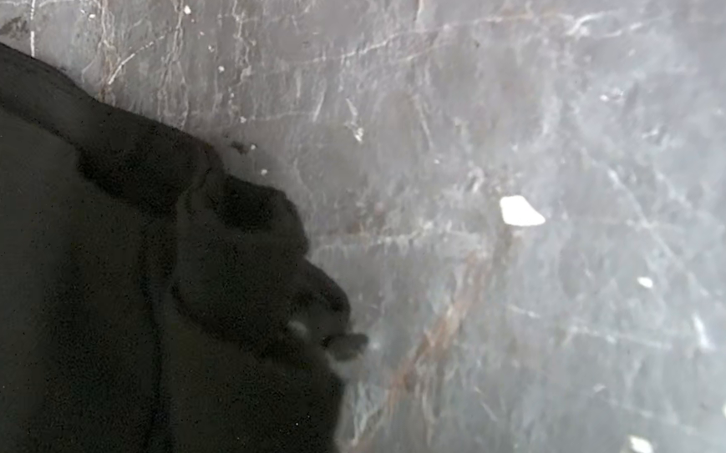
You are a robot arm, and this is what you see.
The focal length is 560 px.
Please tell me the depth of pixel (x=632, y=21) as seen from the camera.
0.092 m

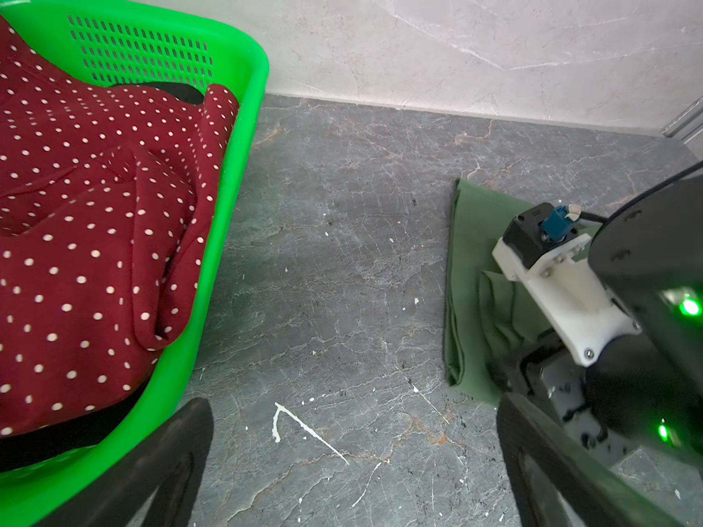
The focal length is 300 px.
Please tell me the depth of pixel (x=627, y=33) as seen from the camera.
0.418 m

